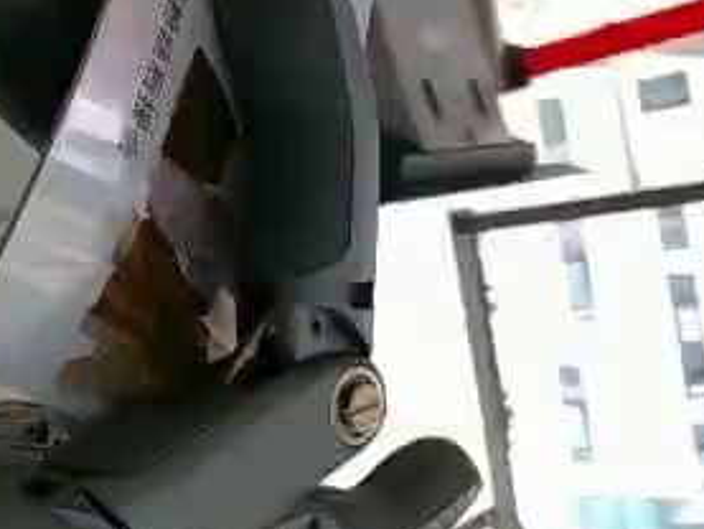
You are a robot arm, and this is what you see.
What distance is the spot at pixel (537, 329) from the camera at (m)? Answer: Roughly 4.04 meters
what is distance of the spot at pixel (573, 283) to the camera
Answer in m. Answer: Roughly 3.96 meters
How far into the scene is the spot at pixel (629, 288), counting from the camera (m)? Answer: Roughly 3.86 meters
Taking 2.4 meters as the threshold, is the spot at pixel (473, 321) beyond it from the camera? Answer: Yes
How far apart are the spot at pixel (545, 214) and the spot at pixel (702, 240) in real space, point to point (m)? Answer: Roughly 0.55 meters
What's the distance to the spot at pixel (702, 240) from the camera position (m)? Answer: Roughly 3.72 meters
